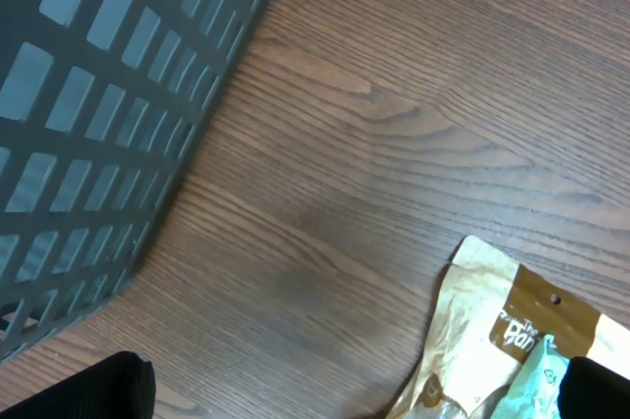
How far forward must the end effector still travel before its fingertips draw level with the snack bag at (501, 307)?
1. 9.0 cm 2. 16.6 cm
2

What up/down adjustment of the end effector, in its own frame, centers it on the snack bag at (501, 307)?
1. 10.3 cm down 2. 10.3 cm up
1

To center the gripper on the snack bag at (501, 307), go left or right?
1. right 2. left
1

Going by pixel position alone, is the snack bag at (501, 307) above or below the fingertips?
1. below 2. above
2

